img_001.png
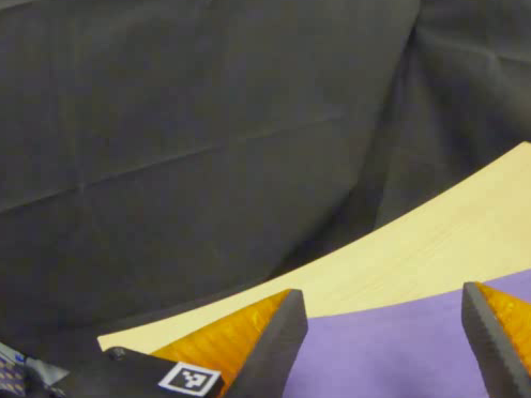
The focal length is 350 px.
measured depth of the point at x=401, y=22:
31 inches
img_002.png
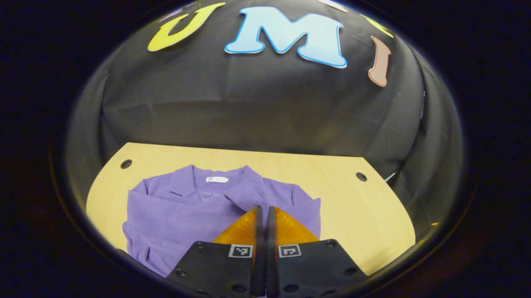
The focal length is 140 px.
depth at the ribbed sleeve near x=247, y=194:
6 inches
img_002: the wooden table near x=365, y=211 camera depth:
10 inches
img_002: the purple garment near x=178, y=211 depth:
8 inches
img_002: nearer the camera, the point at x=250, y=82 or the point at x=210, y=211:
the point at x=210, y=211
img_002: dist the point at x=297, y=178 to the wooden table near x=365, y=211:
10 inches
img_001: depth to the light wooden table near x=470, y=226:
14 inches
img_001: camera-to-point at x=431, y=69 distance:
32 inches
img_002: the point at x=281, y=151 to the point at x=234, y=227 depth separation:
16 inches
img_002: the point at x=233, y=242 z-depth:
3 inches
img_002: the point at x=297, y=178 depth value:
15 inches
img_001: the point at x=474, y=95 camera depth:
28 inches
